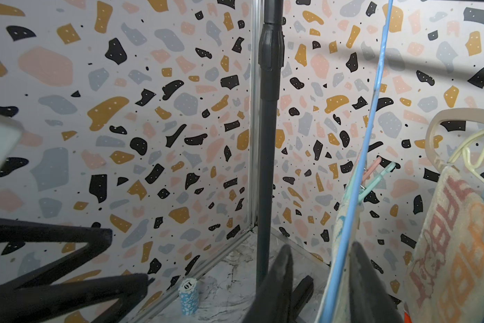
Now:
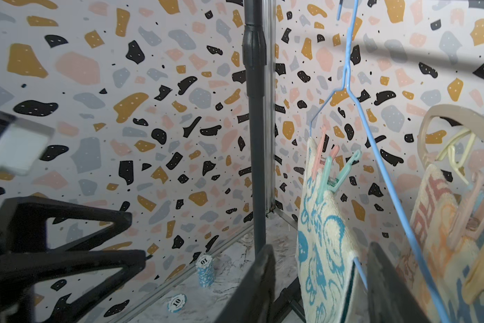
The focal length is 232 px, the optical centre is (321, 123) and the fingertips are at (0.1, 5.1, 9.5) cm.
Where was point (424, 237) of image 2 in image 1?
[446, 238]
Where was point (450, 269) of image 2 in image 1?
out of view
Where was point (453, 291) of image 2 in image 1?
out of view
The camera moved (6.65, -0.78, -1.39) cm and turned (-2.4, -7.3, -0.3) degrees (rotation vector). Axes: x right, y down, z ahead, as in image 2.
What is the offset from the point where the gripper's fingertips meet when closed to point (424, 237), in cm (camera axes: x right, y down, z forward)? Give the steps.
Same point in image 1: (446, 238)
Lens distortion: small
With the camera's turn undone = (446, 238) rotated by (2.4, 7.3, 0.3) degrees = (483, 236)
Parallax in x = 483 - 424 = 59 px
Pixels from centre = 483 - 321 = 162 px
Depth = (focal length · move right - pixels from centre · move ahead) / parallax = (232 · 6.65 - 162 · (-1.39)) / 59 = (1542.8 - (-225.18)) / 59 = 1767.98 / 59 = 30.0 cm
Right of the camera ≈ 13.3 cm
Down from the camera ≈ 13.8 cm
Offset = (right, down, depth) - fingertips = (13.3, 13.8, 30.0) - (0.1, 5.1, 9.5) = (13.2, 8.7, 20.5) cm
Would closing now pinch that exact spot? no
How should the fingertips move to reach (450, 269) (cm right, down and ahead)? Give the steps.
Same point in image 1: out of view, so can't triangulate
Estimated depth ≈ 21.5 cm
Right of the camera ≈ 11.9 cm
Down from the camera ≈ 12.6 cm
Offset = (right, down, depth) - fingertips = (11.9, 12.6, 21.5) - (0.1, 5.1, 9.5) = (11.8, 7.5, 12.0) cm
Would closing now pinch that exact spot? no
